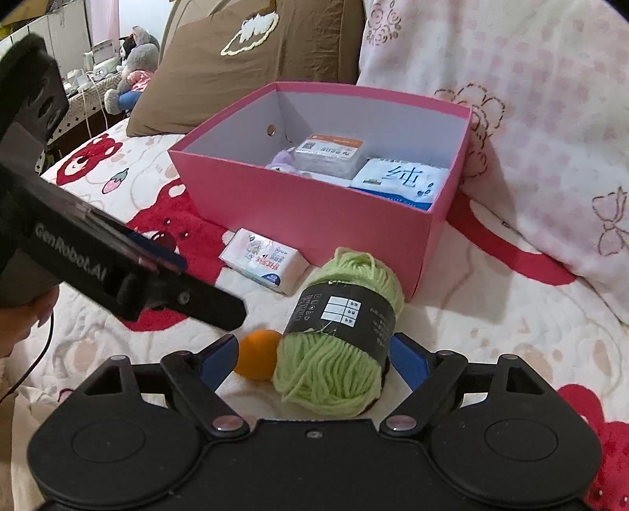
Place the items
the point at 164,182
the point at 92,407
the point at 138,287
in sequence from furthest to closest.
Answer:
the point at 164,182, the point at 138,287, the point at 92,407

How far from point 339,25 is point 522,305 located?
1.430ft

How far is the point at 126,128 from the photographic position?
61.3 centimetres

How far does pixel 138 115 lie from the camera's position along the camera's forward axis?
0.569 m

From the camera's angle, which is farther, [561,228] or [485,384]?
[561,228]

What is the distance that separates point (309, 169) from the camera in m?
0.378

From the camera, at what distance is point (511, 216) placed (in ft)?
0.902

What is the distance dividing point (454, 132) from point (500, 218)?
4.47 inches

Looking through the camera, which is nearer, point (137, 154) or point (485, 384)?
point (485, 384)

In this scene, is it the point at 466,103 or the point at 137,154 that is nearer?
the point at 466,103

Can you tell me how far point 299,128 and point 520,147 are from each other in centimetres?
31.0

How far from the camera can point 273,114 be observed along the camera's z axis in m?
0.390

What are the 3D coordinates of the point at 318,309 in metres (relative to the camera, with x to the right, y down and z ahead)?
(0.003, 0.023, 0.181)

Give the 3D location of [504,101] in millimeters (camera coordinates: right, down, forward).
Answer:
(208, -187, 229)

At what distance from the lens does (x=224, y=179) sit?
9.98 inches

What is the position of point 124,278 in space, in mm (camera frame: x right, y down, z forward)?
(-73, 2, 97)

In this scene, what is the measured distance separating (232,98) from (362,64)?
23.2 cm

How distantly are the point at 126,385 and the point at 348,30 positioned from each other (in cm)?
48.5

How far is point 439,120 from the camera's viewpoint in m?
0.283

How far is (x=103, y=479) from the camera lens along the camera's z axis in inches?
1.28

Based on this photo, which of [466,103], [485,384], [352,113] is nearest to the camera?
[485,384]

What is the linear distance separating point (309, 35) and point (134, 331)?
17.96 inches

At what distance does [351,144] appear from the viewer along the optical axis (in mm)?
355
